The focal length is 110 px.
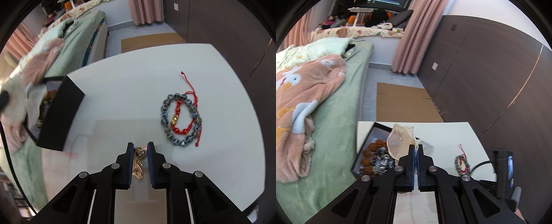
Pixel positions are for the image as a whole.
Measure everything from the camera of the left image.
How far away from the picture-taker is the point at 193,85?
0.499ft

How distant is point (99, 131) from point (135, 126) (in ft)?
0.183

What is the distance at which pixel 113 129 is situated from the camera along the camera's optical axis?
150 mm

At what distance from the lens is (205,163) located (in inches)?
4.42

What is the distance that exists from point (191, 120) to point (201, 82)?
0.073m

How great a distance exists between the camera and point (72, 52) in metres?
0.331

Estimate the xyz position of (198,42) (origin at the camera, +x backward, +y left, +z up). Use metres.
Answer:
(-0.604, -0.489, 0.635)

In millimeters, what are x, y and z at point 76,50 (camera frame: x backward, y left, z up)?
(-364, 300, 327)

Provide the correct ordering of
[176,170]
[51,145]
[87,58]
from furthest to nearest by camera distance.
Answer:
[87,58]
[51,145]
[176,170]

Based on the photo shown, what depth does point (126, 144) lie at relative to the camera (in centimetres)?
14.0

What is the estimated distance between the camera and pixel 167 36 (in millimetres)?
884

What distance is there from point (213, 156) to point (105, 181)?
0.134 m

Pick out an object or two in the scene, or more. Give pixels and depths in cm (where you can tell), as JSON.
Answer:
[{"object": "grey-blue bead bracelet", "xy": [181, 119]}, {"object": "white table", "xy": [121, 96], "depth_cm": 16.7}, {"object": "gold butterfly brooch", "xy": [139, 165], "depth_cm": 12.4}, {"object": "box", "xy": [57, 114], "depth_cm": 13.3}]

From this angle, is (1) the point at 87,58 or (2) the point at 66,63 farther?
(1) the point at 87,58

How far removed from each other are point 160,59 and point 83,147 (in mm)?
211

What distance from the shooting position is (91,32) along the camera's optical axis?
0.522m

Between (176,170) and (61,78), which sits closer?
(176,170)

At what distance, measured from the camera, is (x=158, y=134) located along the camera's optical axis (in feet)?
0.451
